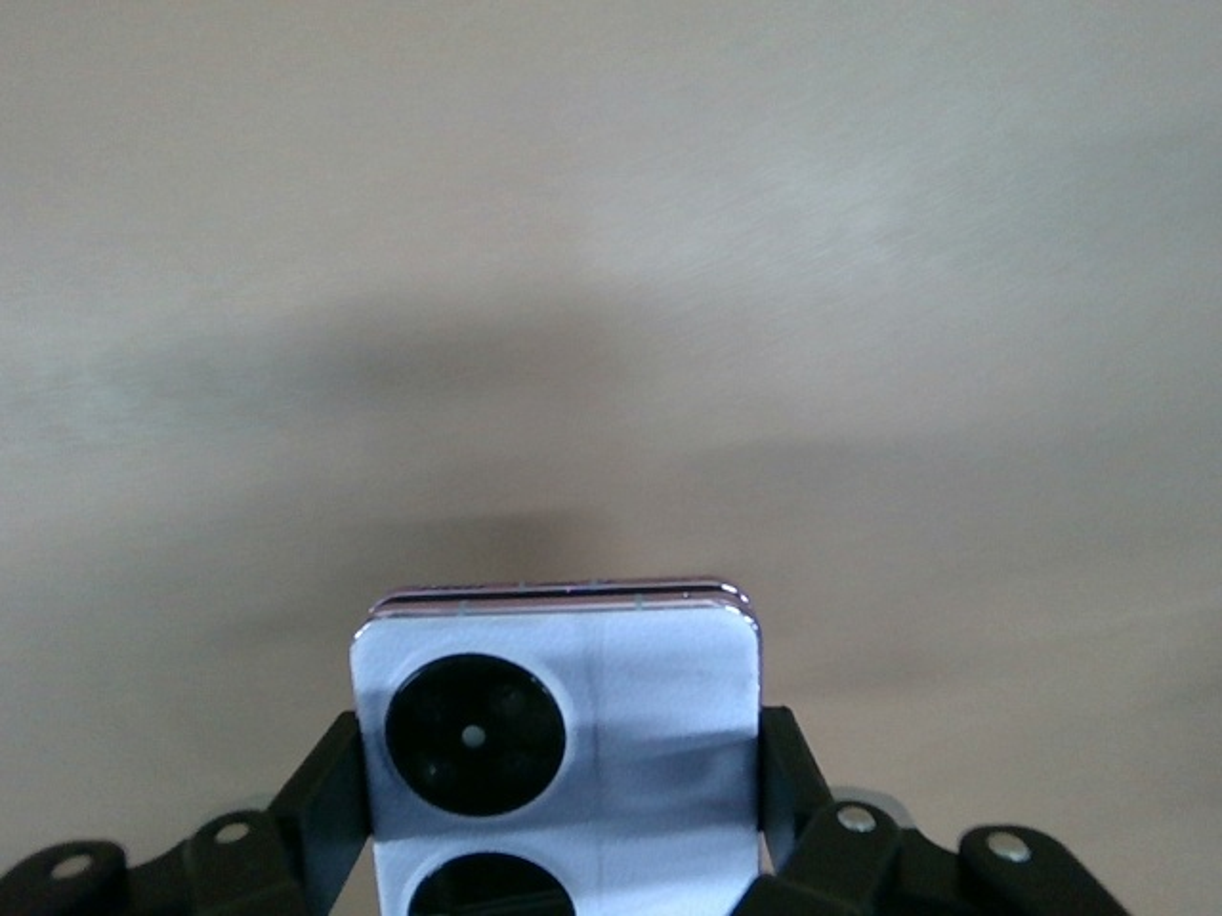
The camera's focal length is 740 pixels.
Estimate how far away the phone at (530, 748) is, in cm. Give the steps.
Real span ~ 6.8 cm
Opposite edges: (365, 748), (755, 748)
Apparent span = 755 - 365 = 390 px
Depth = focal length * real span / apparent span = 740 * 6.8 / 390 = 12.9 cm
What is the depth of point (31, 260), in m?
0.218
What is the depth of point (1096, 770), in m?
0.248
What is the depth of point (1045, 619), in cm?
23.7
